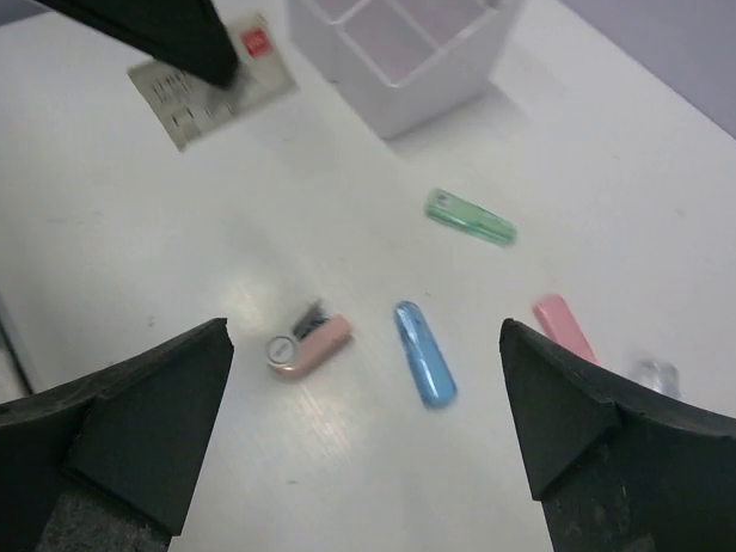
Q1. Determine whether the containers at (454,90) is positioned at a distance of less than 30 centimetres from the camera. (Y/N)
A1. N

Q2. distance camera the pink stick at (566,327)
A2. 38.1 centimetres

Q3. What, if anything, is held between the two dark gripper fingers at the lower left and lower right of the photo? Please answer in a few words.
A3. Nothing.

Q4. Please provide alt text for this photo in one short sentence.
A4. Dark gripper fingers are positioned above a pale tabletop with several small coloured objects and a compartmented container.

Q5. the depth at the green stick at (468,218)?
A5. 42.3 centimetres

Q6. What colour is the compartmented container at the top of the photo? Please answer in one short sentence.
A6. The compartmented container is white or pale grey.

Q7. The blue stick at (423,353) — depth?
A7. 36.0 centimetres

